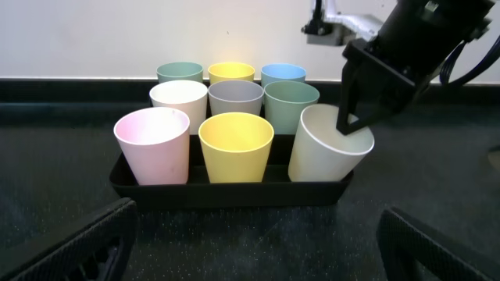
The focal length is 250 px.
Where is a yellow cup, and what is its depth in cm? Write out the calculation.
Pixel: (237, 133)
Endpoints: (236, 112), (236, 181)
Size in pixels = 181 - 112 = 69 px
Actual size ≈ 7.6 cm
Depth = focal length · actual size / size in pixels = 250 · 7.6 / 69 = 27.5 cm
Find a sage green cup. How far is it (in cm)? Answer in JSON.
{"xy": [291, 94], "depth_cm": 37.8}
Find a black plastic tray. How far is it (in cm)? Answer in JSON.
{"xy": [273, 192], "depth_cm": 27.1}
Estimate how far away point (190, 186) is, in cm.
25.7
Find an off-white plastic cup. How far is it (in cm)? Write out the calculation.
Pixel: (329, 152)
Endpoints: (294, 139), (364, 155)
Size in pixels = √((364 - 294)² + (155 - 139)²) = 72 px
Actual size ≈ 7.0 cm
Depth = focal length · actual size / size in pixels = 250 · 7.0 / 72 = 24.3 cm
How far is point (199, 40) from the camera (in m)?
0.444
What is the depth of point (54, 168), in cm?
33.1
